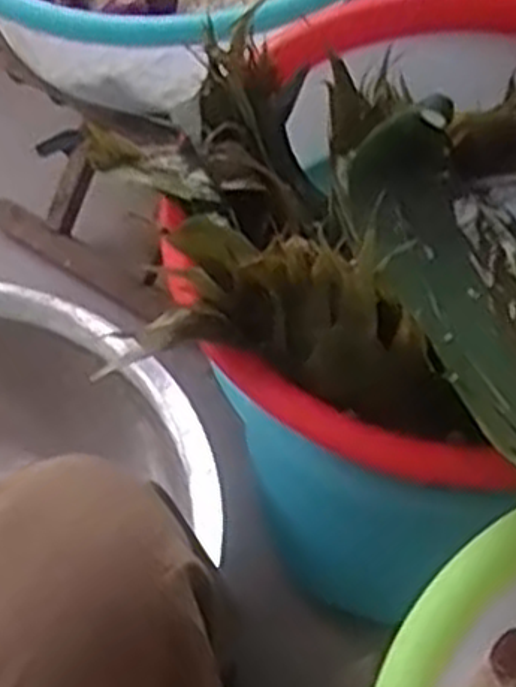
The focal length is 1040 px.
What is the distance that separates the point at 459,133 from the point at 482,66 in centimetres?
6.5

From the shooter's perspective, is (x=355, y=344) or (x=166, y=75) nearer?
(x=355, y=344)

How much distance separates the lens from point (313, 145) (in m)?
0.772

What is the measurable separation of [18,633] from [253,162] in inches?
14.89

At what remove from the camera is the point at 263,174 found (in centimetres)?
63.8

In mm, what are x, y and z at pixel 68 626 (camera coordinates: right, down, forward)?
(-64, 95, 339)

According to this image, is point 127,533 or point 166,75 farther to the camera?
point 166,75

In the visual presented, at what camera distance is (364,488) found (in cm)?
76.3

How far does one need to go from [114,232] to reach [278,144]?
456 mm

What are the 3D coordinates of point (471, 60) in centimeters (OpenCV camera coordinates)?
(14.6, -19.3, 76.2)

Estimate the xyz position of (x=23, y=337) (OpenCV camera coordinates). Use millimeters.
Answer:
(-210, -5, 926)

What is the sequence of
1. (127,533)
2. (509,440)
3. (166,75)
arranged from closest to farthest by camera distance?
(127,533) → (509,440) → (166,75)

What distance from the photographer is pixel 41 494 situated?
36.2cm

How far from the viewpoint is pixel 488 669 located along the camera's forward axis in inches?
20.83

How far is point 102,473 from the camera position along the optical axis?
381 millimetres

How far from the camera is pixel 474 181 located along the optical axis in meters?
0.723

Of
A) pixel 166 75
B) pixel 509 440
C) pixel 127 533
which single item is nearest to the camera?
pixel 127 533

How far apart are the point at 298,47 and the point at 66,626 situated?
0.503 meters

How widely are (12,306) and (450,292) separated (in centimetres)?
42.8

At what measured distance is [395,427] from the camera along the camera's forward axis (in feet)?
1.819

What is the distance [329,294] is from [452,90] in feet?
0.950

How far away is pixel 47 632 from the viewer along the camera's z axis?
335 mm
